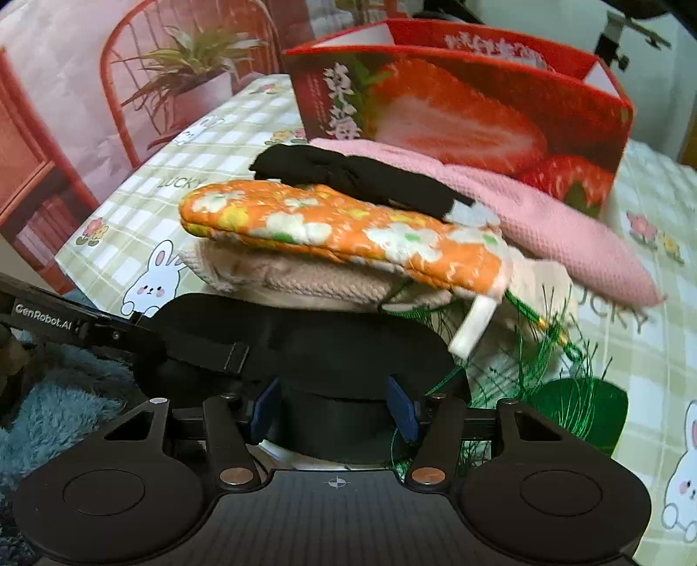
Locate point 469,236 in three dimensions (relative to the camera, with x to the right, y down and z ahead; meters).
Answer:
(0.070, -0.035, 0.155)

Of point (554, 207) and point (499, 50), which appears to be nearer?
point (554, 207)

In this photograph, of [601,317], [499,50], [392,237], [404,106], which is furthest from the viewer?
[499,50]

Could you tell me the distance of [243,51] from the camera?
540 mm

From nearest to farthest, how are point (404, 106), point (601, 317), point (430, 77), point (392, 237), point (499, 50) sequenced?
1. point (392, 237)
2. point (601, 317)
3. point (430, 77)
4. point (404, 106)
5. point (499, 50)

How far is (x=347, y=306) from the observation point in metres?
0.202

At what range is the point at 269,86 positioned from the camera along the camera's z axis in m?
0.547

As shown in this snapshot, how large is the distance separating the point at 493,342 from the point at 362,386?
8.5 centimetres

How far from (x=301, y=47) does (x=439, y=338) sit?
0.303 m

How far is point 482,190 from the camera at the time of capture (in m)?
0.217

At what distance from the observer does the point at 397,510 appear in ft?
0.156

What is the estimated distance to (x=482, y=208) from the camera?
0.656 ft

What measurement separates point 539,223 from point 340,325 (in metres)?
0.161

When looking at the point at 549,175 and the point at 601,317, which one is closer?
the point at 601,317

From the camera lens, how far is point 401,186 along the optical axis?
207 mm

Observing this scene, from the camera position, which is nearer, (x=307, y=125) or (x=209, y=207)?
(x=209, y=207)

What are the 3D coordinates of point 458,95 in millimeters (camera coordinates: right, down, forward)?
(93, -157, 194)

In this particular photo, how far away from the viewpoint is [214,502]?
4.9 cm

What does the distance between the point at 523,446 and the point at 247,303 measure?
0.196 m

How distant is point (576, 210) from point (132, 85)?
71.8cm

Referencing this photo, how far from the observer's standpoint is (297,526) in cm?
4.4

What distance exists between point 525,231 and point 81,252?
51.0cm

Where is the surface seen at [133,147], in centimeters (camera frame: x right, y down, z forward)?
(-40.7, -32.0, 51.6)
